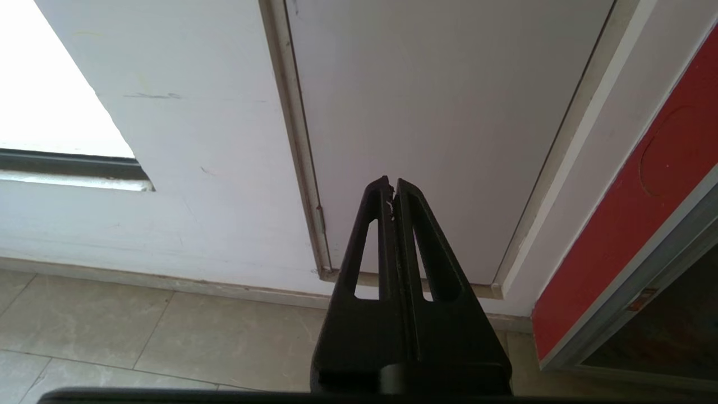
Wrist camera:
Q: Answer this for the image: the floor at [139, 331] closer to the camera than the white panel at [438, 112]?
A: No
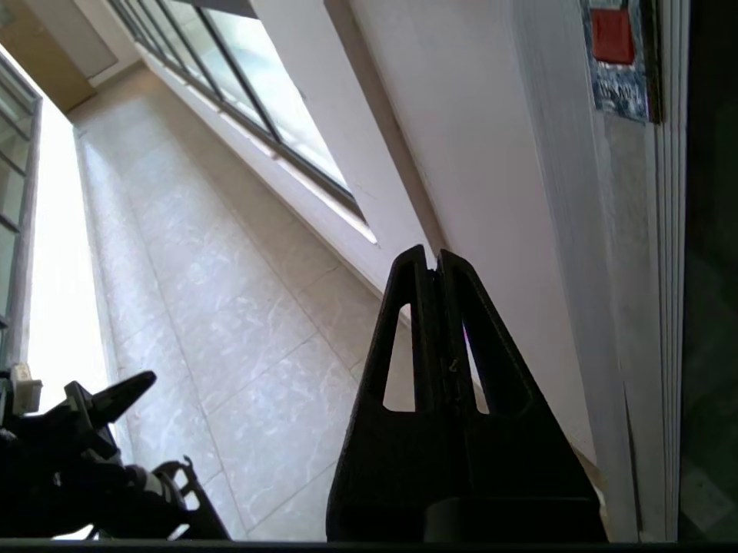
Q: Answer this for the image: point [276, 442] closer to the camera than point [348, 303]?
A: Yes
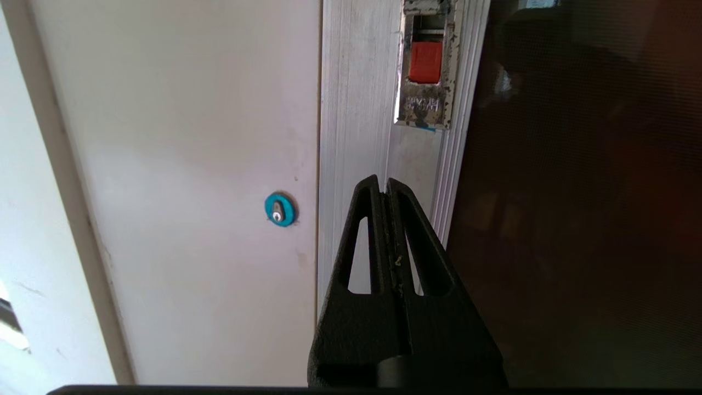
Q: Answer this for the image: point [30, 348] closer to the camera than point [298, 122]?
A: No
